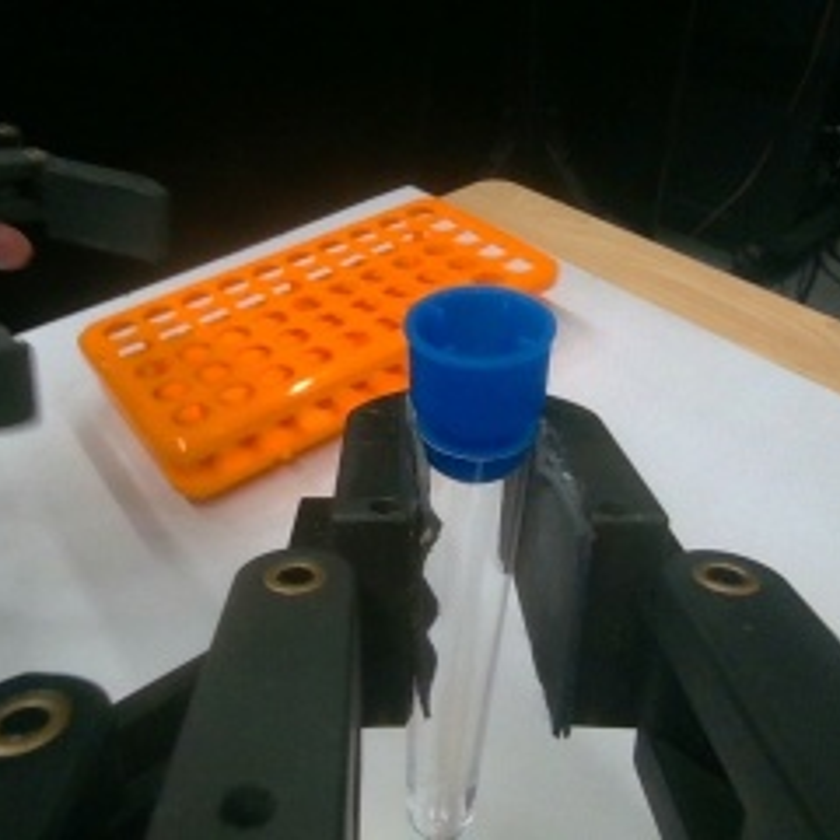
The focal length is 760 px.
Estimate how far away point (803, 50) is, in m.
1.287
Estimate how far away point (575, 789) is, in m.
0.256
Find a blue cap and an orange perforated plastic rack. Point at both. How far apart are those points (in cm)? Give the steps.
Blue cap: pixel (481, 327), depth ≈ 7.4 cm
Orange perforated plastic rack: pixel (239, 362), depth ≈ 37.5 cm
Offset in the image plane ≈ 8.5 cm
Depth offset = 37.5 - 7.4 = 30.1 cm
Total distance = √(offset in the image plane² + depth offset²) = √(8.5² + 30.1²) = 31.3 cm
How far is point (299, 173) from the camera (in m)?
1.206
